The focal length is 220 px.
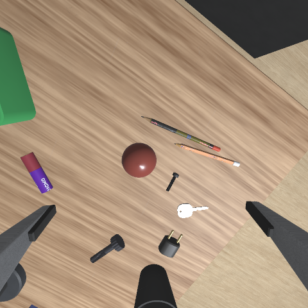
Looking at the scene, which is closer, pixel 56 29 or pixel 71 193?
pixel 56 29

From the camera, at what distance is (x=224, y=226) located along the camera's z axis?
43.4 cm

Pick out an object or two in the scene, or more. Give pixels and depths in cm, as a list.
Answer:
- bolt (172, 181): 39.9 cm
- ball (138, 160): 33.7 cm
- pencil (208, 155): 39.0 cm
- battery (36, 172): 37.2 cm
- pen (182, 133): 37.9 cm
- key (188, 210): 41.9 cm

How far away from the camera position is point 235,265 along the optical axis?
49.14 inches

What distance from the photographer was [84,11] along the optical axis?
33.5 centimetres

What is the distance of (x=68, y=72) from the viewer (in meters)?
0.355

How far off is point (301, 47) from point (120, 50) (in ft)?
3.260

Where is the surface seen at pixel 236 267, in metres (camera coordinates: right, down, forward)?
(0.458, 0.633, 1.252)

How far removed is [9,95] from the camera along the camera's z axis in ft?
0.993

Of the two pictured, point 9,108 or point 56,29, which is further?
point 56,29

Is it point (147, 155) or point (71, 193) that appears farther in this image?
point (71, 193)

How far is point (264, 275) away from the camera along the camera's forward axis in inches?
50.10

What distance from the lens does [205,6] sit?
0.864m

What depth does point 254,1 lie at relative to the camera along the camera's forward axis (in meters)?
0.665

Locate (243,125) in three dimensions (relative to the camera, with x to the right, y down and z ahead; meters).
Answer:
(0.154, -0.048, 0.389)

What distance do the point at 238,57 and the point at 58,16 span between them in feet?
0.932

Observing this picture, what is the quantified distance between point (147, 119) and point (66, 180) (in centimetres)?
18.1

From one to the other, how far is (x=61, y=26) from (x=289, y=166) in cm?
44.8
